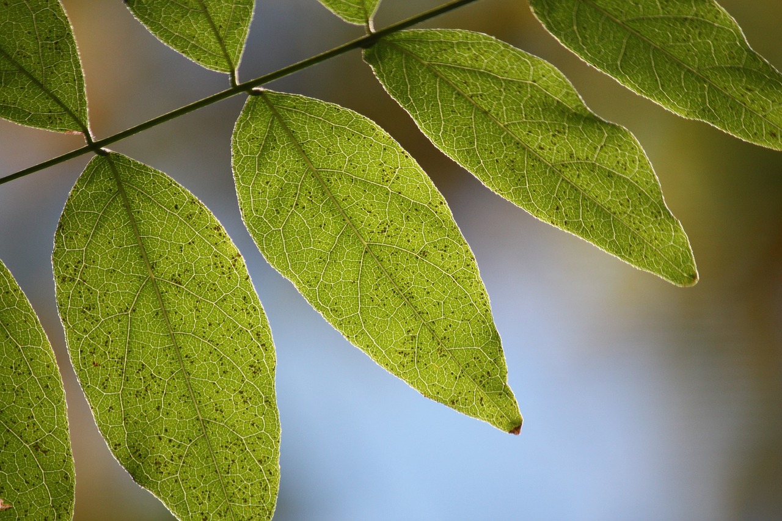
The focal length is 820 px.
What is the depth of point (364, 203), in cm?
9.8
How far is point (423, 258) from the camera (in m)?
0.10
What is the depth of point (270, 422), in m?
0.10
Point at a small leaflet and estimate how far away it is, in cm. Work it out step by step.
Location: (168, 340)
Edge pixels: (99, 156), (234, 518)
Size in the image = √((234 - 99)² + (518 - 156)²) = 386 px
True size ≈ 4.6 cm
Distance from the camera = focal length · true size / size in the image = 820 · 4.6 / 386 = 9.8 cm
